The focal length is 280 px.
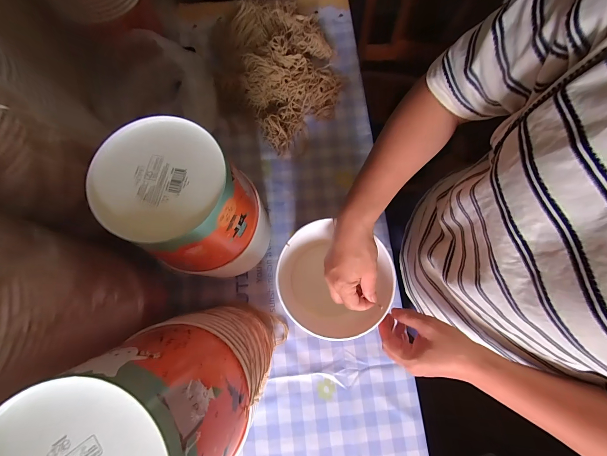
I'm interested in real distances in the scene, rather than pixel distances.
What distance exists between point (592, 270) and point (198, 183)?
0.32m

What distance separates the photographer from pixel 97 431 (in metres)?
0.17

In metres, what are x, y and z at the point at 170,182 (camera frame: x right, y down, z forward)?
(-0.132, -0.045, 0.275)

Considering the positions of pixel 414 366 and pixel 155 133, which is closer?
pixel 155 133

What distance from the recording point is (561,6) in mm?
205

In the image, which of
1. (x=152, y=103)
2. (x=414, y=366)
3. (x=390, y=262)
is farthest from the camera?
(x=152, y=103)

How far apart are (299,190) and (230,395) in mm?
380

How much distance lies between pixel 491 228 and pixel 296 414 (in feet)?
1.38

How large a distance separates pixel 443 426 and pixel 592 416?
1.15 meters

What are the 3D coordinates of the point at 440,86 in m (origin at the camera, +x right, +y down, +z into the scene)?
(0.153, -0.158, 0.310)

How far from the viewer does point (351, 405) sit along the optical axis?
467 millimetres

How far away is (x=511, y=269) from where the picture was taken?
242 millimetres

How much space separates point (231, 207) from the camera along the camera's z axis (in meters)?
0.29

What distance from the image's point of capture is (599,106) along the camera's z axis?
181 millimetres

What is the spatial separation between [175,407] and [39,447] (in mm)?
80

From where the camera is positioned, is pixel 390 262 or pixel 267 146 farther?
pixel 267 146

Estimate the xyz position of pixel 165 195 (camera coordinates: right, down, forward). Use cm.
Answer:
(-13.6, -3.1, 27.1)

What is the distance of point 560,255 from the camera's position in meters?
0.21

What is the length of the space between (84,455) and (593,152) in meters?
0.38

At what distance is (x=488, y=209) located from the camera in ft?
0.85

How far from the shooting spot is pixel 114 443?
0.17 m

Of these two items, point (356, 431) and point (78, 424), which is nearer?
point (78, 424)

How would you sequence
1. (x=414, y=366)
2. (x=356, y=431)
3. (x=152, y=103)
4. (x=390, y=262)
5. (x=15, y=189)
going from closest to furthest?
(x=15, y=189), (x=414, y=366), (x=390, y=262), (x=356, y=431), (x=152, y=103)
